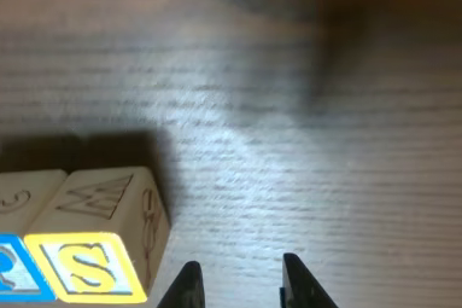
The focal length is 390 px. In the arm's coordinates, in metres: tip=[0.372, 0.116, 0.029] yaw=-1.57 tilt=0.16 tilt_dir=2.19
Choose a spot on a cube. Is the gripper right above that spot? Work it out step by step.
Cube: at (95, 239)
Where the gripper would land: (245, 192)
Error right in the image ~ -0.038 m
Error up in the image ~ 0.002 m
Image right, in the arm's axes = (cos(yaw), sin(yaw)) = (cos(-1.57), sin(-1.57)) = (0.001, -1.000)
Image up, in the arm's axes = (-sin(yaw), cos(yaw)) = (1.000, 0.001)
Move = error right * image right + error up * image up = -0.038 * (0.001, -1.000) + 0.002 * (1.000, 0.001) = (0.002, 0.038) m
Target = tip + move = (0.372, 0.116) + (0.002, 0.038) = (0.374, 0.154) m
Length of the move = sqrt(0.002**2 + 0.038**2) = 0.038 m
Lined up (within 0.02 m)? 0.038 >= 0.02, so no
